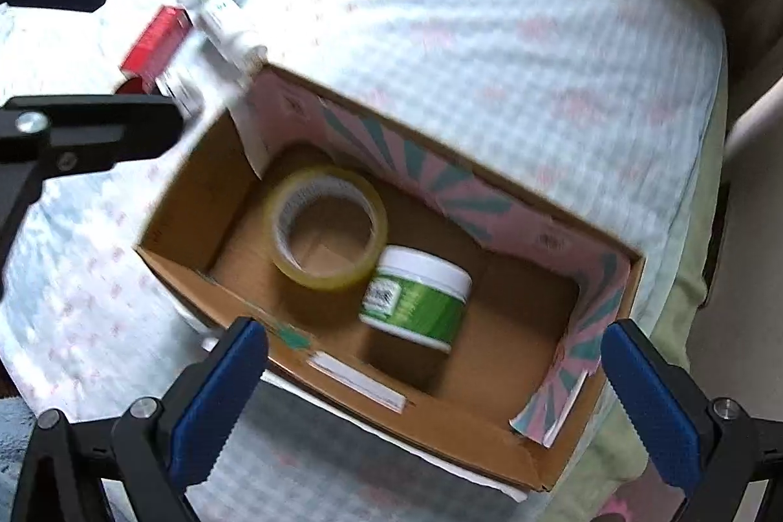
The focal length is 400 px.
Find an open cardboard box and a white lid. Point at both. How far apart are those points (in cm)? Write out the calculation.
Open cardboard box: pixel (185, 221), depth ~ 25.6 cm
White lid: pixel (424, 268), depth ~ 25.6 cm
Offset in the image plane ~ 18.0 cm
Depth offset = 25.6 - 25.6 = 0.0 cm
Straight-line distance = sqrt(offset in the image plane**2 + depth offset**2) = sqrt(18.0**2 + 0.0**2) = 18.0 cm
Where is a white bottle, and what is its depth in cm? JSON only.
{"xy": [224, 24], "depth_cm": 36.1}
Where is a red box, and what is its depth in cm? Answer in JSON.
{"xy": [156, 53], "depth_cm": 34.5}
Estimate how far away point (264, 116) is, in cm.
29.0
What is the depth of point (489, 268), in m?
0.317
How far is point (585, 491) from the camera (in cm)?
26.5
